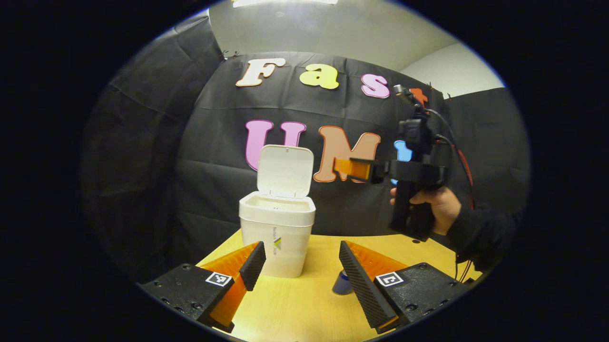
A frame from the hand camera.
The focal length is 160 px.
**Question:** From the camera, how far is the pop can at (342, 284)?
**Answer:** 10.9 in

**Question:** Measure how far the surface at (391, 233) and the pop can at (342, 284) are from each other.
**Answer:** 24.9 in

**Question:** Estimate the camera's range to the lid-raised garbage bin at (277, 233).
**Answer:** 13.0 in

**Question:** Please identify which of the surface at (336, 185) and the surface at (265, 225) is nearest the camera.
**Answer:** The surface at (265, 225)

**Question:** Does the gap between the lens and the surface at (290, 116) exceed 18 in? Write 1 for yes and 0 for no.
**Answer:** 1

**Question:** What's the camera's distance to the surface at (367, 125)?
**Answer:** 27.5 in

